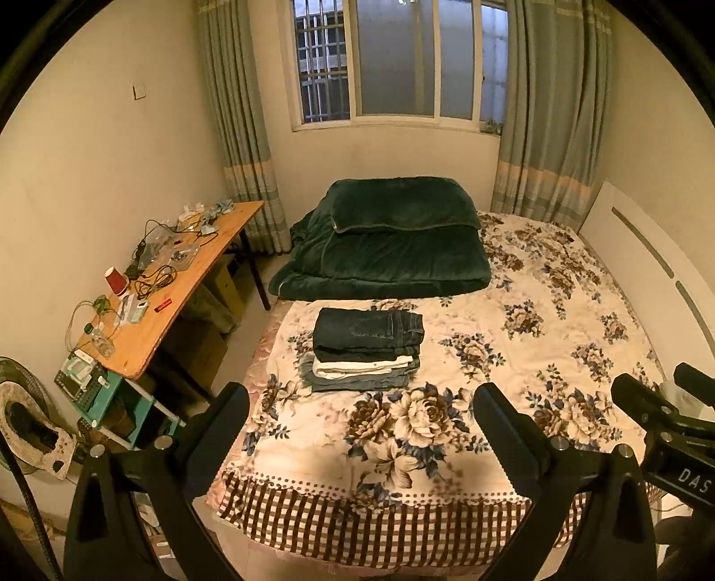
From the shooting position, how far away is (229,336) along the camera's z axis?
154.1 cm

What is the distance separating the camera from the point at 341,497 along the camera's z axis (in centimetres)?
54.8

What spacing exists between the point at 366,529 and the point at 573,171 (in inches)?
86.43

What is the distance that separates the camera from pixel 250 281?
1882 millimetres

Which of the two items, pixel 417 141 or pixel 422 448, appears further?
pixel 417 141

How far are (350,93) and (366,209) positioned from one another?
3.344ft

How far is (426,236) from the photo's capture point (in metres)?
1.069

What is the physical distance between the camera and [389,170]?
1688mm

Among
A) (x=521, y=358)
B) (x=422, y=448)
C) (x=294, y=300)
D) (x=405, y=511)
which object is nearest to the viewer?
(x=405, y=511)

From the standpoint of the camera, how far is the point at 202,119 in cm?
127.9

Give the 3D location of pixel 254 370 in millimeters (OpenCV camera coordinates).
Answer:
(-375, 240, 885)

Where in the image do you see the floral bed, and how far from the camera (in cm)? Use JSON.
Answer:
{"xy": [536, 339], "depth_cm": 85.6}

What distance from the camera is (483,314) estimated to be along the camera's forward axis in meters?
0.958

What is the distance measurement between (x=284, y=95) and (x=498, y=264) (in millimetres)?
1664

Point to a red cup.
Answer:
[117, 280]

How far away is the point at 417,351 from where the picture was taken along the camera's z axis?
0.719 metres

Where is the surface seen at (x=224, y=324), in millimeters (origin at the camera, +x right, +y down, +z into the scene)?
(-816, 135, 1477)

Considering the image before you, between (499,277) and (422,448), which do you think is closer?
(422,448)

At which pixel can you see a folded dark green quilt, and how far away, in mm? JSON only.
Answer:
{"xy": [384, 241], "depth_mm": 1068}

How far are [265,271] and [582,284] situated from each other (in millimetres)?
2097

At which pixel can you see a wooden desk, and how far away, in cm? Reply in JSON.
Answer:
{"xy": [148, 304], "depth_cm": 79.8}
